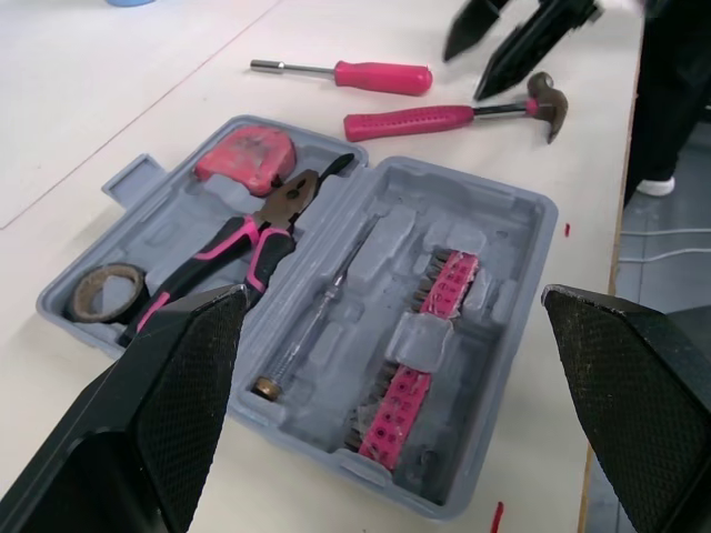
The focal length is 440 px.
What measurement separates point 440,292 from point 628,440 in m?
0.166

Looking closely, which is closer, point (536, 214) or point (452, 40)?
point (536, 214)

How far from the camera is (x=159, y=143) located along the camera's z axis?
357 millimetres

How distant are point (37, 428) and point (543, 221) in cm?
29.7

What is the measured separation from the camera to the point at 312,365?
223mm

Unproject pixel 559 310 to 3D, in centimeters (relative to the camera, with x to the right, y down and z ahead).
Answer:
(4.6, 1.0, 9.9)

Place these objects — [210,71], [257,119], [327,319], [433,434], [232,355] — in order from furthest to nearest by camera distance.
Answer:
[210,71], [257,119], [327,319], [433,434], [232,355]

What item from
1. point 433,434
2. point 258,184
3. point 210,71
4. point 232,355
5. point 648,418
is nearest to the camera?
point 648,418

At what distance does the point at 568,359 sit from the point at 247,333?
0.169m

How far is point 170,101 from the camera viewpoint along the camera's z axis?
0.396 m

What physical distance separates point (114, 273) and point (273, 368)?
122 mm

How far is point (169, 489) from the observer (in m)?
0.064

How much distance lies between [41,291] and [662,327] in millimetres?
285

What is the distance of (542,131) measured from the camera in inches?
13.80

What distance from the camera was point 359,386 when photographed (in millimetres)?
216

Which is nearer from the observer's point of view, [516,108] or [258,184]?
[258,184]

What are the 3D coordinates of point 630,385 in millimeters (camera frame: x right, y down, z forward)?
(46, 20, 72)

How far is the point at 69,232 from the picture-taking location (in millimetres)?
299

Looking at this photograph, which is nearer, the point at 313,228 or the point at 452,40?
the point at 313,228

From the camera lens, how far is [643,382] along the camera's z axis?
6.9 centimetres

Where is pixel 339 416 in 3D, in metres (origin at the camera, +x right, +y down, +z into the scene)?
(-0.008, 0.072, 0.208)

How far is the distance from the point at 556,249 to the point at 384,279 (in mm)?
115

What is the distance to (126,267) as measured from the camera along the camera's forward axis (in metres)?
0.264
